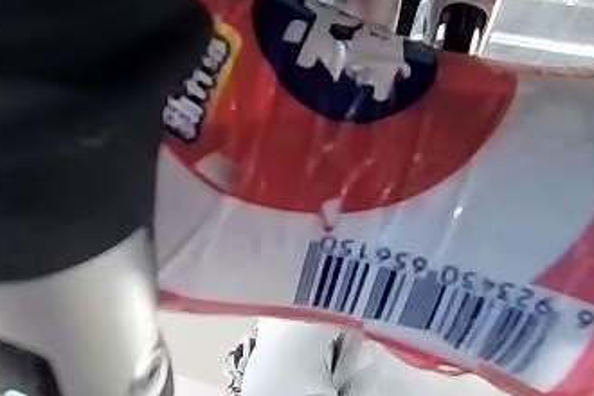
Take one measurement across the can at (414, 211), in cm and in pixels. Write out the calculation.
Physical span ≈ 4.8 cm
Opposite edges: (380, 341), (457, 54)
Span in pixels = √((457 − 380)² + (341 − 54)²) = 297 px
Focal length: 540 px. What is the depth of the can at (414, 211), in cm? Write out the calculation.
Distance = focal length × physical span / span in pixels = 540 × 4.8 / 297 = 8.7 cm
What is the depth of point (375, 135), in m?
0.083
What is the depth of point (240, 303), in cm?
8.7
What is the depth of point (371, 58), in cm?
8.5
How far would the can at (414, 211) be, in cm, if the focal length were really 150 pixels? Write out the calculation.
Distance = focal length × physical span / span in pixels = 150 × 4.8 / 297 = 2.4 cm
